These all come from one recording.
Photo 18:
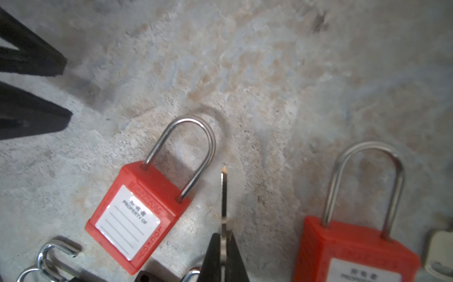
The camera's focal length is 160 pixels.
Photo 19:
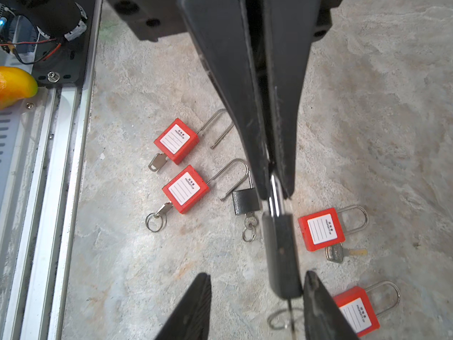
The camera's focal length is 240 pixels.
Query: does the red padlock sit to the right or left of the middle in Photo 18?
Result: left
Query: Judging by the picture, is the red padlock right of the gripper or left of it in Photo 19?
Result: right
